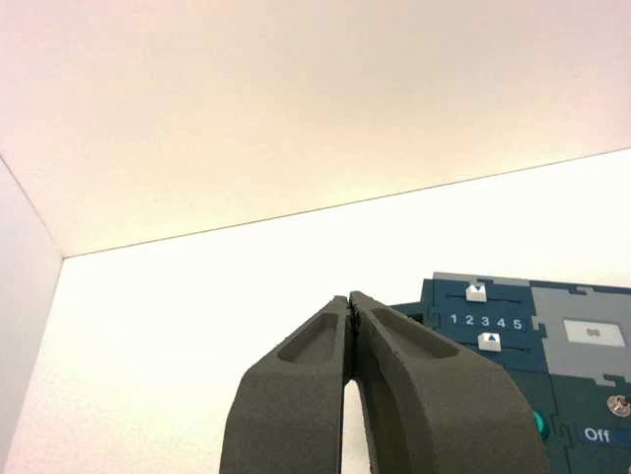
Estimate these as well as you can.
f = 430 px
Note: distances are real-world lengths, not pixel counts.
distance from pixel (248,35) to pixel (351,410)?
=> about 43.7 cm
Estimate the distance from the camera to pixel (273,309).
=> about 55.0 cm
Which is farther away in this picture, pixel (31,33) or pixel (436,67)?
=> pixel (436,67)
Between pixel (351,410) and pixel (381,278), how much farther out is the latter?
=> about 13.7 cm
